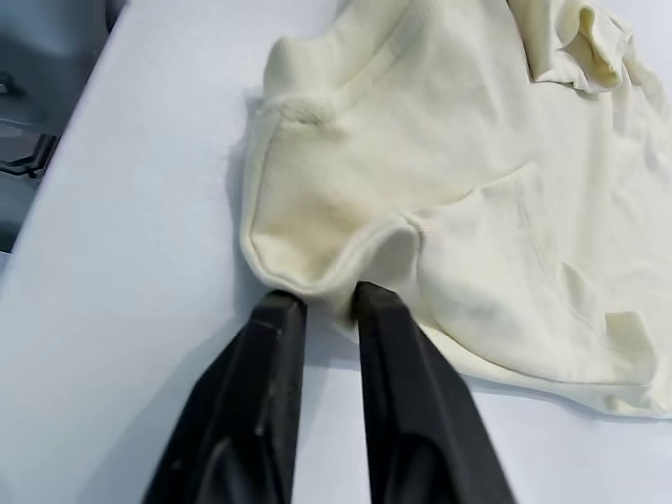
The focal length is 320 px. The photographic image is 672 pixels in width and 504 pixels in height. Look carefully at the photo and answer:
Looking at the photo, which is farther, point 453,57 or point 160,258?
point 453,57

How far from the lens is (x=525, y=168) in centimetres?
15.9

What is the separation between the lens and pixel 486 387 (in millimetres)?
141

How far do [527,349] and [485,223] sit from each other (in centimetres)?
5.9

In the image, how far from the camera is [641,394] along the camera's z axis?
0.178 metres

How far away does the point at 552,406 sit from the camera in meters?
0.160

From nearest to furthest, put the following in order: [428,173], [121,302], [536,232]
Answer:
1. [121,302]
2. [428,173]
3. [536,232]

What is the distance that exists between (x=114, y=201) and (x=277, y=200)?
4.0 cm

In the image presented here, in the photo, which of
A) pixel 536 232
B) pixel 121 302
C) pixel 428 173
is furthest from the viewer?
pixel 536 232

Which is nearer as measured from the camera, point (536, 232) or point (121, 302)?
point (121, 302)

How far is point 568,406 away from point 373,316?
15.4 cm

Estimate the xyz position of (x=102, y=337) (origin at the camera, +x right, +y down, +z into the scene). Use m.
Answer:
(-0.054, 0.016, 0.074)

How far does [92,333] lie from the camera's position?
0.074 metres

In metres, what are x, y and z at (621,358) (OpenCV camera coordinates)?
(0.161, 0.050, 0.178)

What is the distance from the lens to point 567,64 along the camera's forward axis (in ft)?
0.593

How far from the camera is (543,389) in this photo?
153mm

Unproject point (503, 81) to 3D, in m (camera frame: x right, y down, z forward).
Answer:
(0.080, -0.089, 0.151)

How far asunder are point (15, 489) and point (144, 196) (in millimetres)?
69

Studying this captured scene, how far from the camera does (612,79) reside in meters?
0.196

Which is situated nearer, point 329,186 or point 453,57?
point 329,186

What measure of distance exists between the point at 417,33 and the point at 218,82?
0.245ft

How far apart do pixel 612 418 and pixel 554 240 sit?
105mm

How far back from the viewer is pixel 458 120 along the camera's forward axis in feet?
0.444
